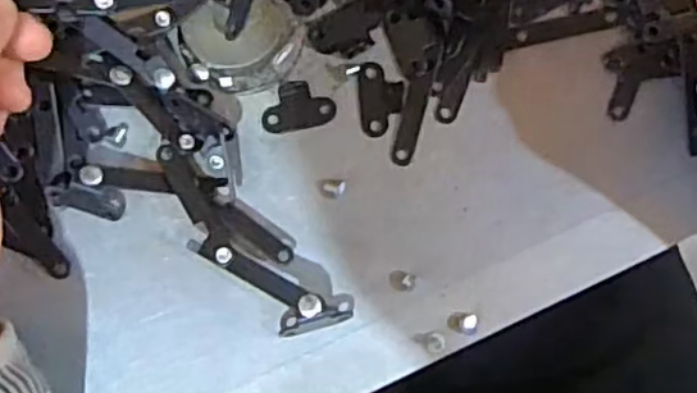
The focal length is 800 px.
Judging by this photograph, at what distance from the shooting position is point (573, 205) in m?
0.318

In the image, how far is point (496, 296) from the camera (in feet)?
1.034

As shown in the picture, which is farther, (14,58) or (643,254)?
(643,254)

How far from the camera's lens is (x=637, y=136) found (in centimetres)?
32.0

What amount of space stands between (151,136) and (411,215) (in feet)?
0.350

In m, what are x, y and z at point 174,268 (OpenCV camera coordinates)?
(-0.068, 0.028, 0.315)

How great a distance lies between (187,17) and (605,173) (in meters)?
0.175

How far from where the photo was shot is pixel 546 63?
0.319 metres

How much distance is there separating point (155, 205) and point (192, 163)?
0.023 meters

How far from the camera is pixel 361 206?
12.49 inches

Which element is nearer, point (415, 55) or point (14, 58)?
point (14, 58)

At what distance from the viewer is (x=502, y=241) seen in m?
0.317

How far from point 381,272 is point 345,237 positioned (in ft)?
0.064

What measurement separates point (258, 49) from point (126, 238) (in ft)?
0.296

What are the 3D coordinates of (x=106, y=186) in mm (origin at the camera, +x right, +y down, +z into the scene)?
(-90, -4, 301)

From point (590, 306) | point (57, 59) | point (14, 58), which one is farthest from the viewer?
point (590, 306)

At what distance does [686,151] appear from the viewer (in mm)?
318

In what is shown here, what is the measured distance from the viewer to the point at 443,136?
0.318 metres

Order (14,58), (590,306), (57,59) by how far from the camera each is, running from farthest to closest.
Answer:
(590,306) > (57,59) > (14,58)

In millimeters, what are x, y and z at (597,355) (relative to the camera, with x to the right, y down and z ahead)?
(147, 94, 473)

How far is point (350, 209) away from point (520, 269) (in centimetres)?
7.1

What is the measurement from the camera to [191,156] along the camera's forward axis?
0.313 metres

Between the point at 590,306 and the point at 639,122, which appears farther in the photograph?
the point at 590,306
